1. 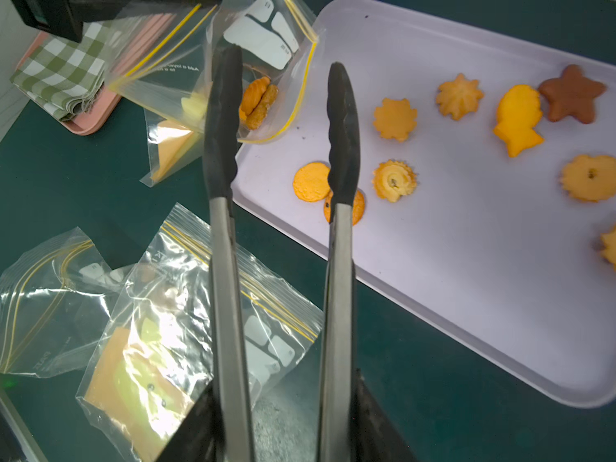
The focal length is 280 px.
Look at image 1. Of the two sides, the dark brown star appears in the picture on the right.
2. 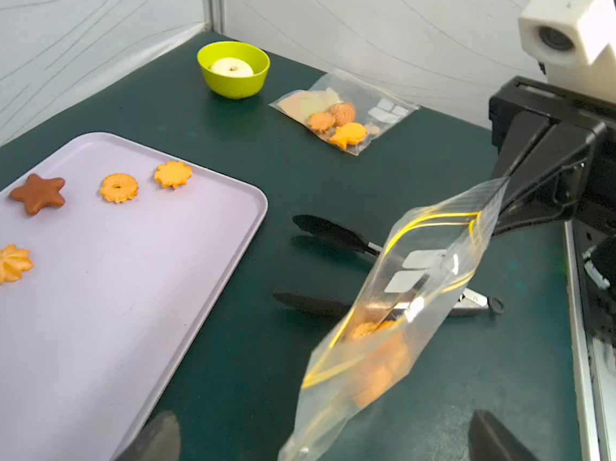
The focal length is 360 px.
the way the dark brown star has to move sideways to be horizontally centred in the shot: right.
